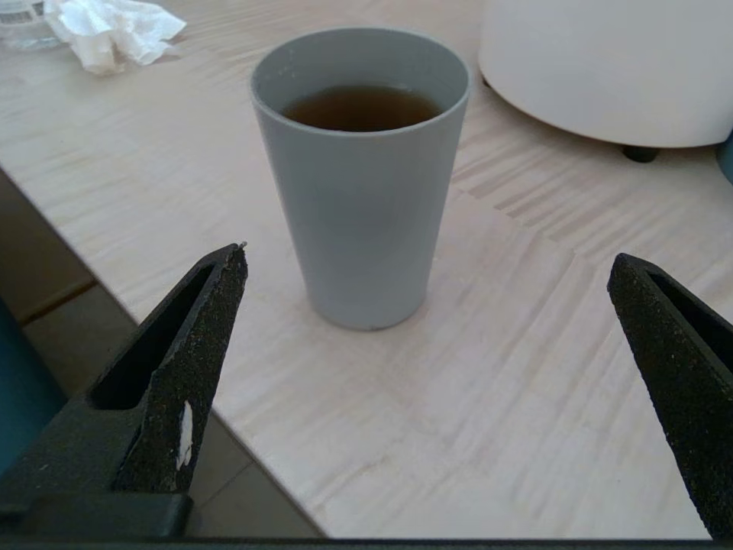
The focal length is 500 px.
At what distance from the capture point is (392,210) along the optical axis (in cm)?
18.9

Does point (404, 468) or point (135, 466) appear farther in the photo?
point (404, 468)

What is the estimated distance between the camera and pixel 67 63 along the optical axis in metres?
0.437

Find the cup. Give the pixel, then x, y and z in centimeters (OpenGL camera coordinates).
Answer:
[360,176], at (-0.2, 3.4, -17.5)

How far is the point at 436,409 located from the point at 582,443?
2.37 inches

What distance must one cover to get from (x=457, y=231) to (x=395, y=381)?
4.15 inches

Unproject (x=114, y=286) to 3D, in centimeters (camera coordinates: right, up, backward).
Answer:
(-13.2, -0.6, -26.4)

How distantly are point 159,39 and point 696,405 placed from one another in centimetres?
48.1

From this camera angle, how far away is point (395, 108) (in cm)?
21.5

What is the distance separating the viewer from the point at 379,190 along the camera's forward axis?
0.181 m

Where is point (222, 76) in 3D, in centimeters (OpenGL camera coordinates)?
(-12.0, 16.7, -42.1)

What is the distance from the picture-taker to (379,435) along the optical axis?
20.3 centimetres

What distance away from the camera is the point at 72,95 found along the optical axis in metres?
0.404

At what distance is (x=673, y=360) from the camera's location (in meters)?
0.103

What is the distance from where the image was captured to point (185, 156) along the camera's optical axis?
347 mm

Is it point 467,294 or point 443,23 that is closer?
point 467,294

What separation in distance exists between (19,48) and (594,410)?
0.541 metres
